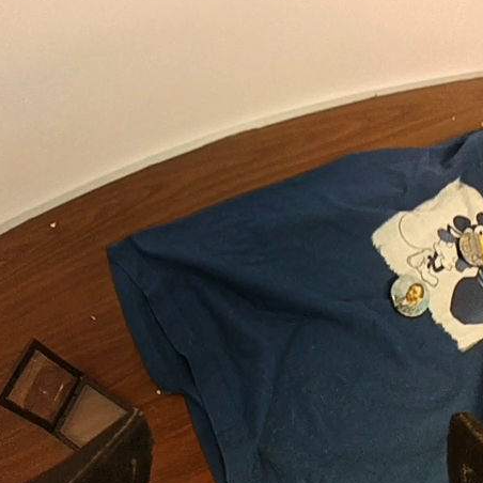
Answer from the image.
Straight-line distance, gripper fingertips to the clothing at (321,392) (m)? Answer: The clothing lies roughly 0.225 m from the fingertips.
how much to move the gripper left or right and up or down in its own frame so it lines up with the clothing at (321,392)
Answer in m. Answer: It's 0.020 m right and 0.154 m down.
